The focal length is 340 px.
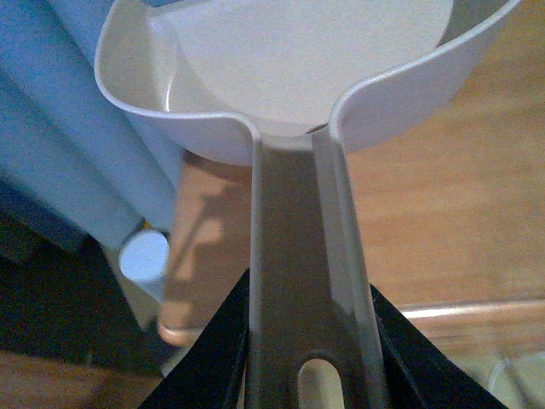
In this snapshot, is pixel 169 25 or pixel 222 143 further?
pixel 169 25

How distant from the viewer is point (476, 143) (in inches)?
12.81

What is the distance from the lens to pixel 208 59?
0.209m

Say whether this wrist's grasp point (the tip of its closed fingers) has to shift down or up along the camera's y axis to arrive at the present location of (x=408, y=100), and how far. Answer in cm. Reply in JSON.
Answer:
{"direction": "up", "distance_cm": 5.8}

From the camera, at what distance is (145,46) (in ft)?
0.671

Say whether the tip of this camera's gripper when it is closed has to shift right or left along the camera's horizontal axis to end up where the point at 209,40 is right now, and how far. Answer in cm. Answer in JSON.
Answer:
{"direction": "left", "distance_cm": 4.8}

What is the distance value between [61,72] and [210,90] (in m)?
0.349

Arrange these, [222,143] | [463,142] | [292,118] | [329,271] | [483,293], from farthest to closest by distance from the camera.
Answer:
[463,142], [483,293], [292,118], [222,143], [329,271]

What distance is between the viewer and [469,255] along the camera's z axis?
26.9 centimetres

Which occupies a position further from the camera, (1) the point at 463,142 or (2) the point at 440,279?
(1) the point at 463,142

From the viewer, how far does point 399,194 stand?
0.312 meters

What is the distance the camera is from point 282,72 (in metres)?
0.193

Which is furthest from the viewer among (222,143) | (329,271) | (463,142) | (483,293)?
(463,142)

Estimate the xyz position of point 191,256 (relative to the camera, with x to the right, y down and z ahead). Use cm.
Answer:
(-7.4, 4.4, 31.2)

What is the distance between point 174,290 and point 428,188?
246 millimetres

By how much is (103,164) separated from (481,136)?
1.767ft

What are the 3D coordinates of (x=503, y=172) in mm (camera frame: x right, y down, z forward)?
(208, -33, 302)

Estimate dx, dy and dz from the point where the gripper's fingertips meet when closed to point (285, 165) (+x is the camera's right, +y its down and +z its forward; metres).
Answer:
(-0.004, -0.035, 0.007)

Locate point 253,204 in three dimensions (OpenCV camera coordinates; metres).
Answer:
(-0.005, -0.001, 0.096)

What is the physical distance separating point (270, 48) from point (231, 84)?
31 millimetres

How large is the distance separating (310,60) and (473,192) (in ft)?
0.665

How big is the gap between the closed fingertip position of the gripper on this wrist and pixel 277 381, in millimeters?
32

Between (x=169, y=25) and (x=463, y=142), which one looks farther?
(x=463, y=142)

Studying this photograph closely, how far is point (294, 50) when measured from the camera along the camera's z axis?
7.63 inches

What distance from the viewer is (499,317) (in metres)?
0.246

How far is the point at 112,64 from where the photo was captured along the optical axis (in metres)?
0.174
